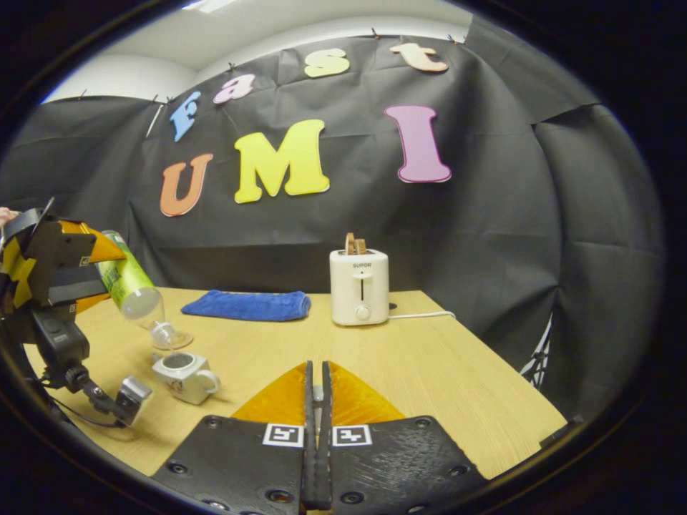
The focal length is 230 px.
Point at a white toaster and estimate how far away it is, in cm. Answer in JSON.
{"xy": [358, 270], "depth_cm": 44.6}
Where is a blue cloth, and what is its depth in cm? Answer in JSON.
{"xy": [241, 306], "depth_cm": 57.8}
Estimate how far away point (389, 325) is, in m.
0.462
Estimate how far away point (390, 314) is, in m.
0.521
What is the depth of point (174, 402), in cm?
19.0
